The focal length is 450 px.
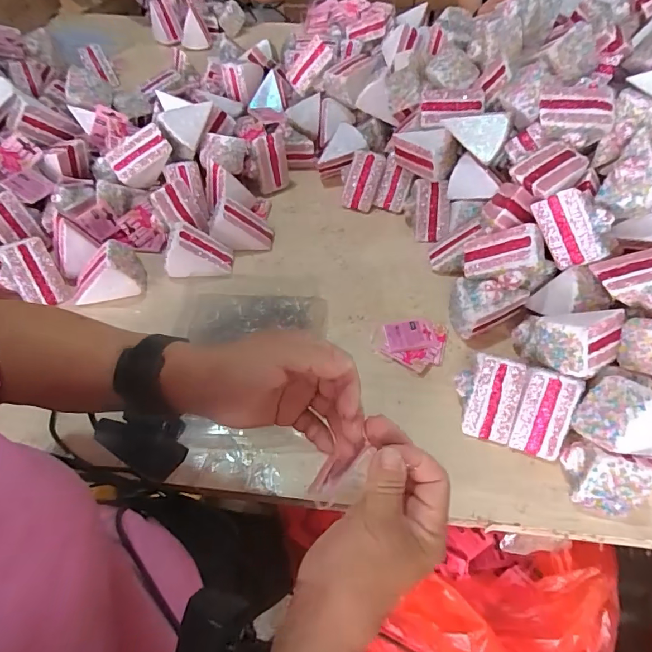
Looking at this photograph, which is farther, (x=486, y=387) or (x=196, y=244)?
(x=196, y=244)

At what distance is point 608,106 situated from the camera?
54.2 cm

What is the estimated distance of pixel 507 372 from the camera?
0.48 meters

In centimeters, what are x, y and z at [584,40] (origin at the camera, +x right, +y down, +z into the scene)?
(35.0, -38.8, 60.5)

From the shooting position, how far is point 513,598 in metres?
0.53

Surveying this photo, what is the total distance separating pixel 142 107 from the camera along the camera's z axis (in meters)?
0.81

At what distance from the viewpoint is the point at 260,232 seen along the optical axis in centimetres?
68.3

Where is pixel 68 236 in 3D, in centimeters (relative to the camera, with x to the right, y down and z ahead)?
(-36.5, -12.7, 63.2)

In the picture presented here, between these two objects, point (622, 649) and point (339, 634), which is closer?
point (339, 634)

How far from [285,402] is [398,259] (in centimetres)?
39.6

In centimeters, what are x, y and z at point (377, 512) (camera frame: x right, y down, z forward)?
(3.1, 11.2, 26.6)

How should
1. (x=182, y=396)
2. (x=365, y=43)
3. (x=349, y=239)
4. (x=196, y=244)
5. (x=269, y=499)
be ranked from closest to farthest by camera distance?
(x=182, y=396)
(x=269, y=499)
(x=196, y=244)
(x=349, y=239)
(x=365, y=43)

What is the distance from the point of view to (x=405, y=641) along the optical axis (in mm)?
520

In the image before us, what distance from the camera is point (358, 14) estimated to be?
114.2 centimetres

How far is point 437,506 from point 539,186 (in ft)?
1.30

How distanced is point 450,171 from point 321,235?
0.22 metres

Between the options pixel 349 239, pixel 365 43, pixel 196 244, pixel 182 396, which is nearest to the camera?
pixel 182 396

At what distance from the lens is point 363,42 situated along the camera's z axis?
1036 millimetres

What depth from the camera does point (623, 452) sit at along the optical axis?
419 millimetres

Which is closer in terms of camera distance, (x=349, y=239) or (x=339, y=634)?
(x=339, y=634)

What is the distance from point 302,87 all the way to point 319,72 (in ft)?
0.15

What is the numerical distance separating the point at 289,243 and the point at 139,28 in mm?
1022

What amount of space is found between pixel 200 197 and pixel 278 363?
20.37 inches
